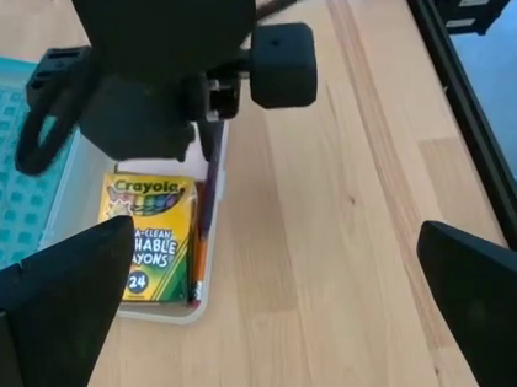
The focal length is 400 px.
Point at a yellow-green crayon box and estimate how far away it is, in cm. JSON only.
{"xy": [148, 197], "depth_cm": 30.9}
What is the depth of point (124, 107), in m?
0.194
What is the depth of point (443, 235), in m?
0.094
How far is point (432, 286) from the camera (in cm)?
10.0
